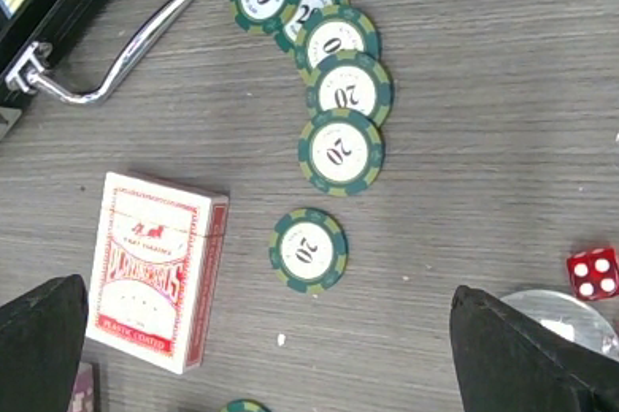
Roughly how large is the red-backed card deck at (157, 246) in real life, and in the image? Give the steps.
True size ~ 9.2 cm
Endpoints: (140, 358), (168, 181)
Size in the image = sqrt((168 - 140)**2 + (358 - 181)**2) = 179 px
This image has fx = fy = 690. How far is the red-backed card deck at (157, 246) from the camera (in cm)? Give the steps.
Distance from the camera = focal length * true size / size in the image = 690 * 9.2 / 179 = 35.5 cm
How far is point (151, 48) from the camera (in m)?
0.362
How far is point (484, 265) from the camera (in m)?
0.289
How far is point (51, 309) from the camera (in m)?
0.130
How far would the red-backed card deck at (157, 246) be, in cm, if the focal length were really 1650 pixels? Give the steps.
Distance from the camera = focal length * true size / size in the image = 1650 * 9.2 / 179 = 84.8 cm
